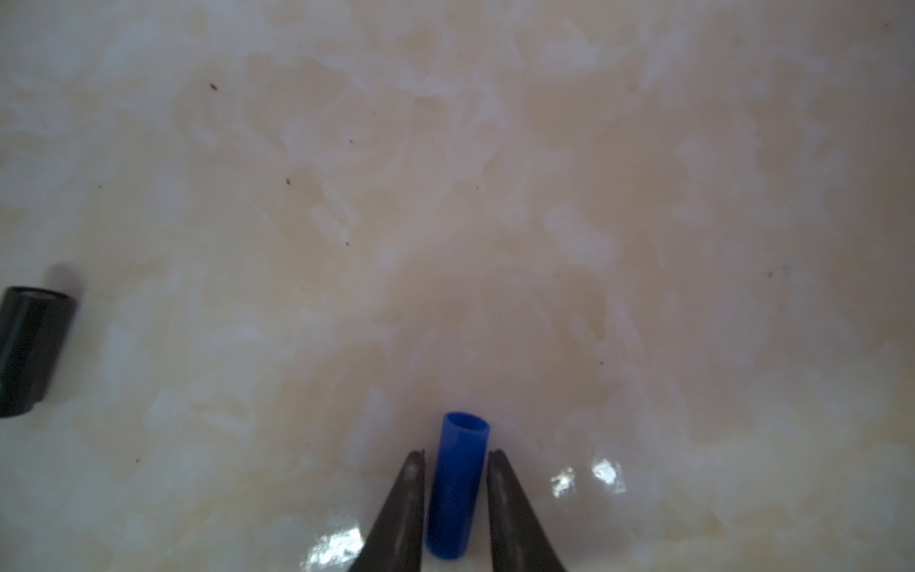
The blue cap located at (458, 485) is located 0.5 centimeters from the end effector's fingertips.
